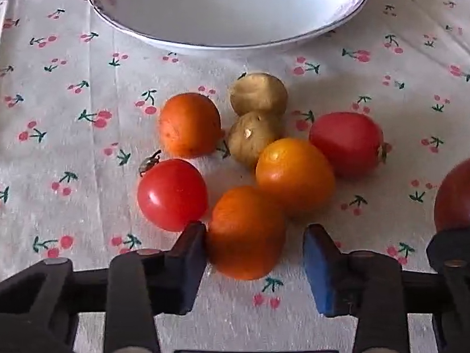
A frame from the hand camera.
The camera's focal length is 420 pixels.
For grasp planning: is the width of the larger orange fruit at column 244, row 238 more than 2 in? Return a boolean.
False
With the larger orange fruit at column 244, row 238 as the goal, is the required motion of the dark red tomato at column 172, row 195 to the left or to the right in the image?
Right
